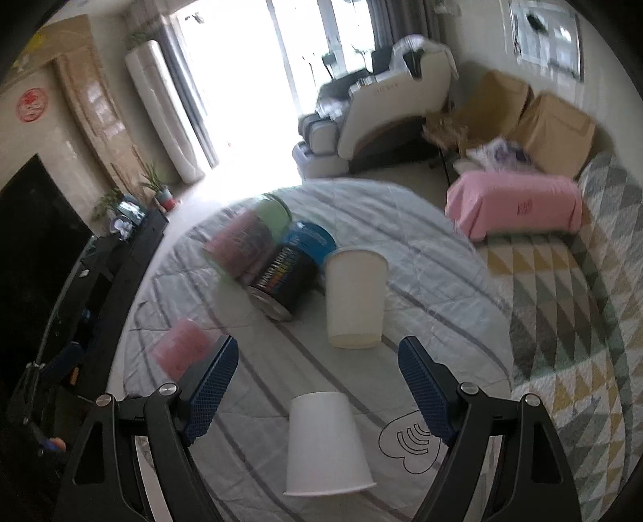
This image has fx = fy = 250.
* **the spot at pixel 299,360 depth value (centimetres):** 25.3
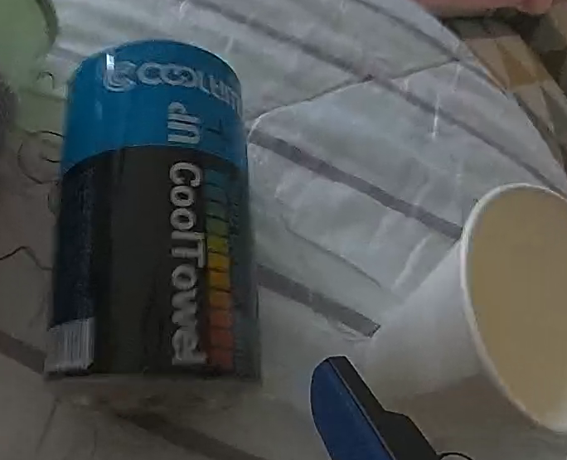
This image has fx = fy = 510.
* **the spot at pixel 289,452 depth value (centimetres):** 17.0
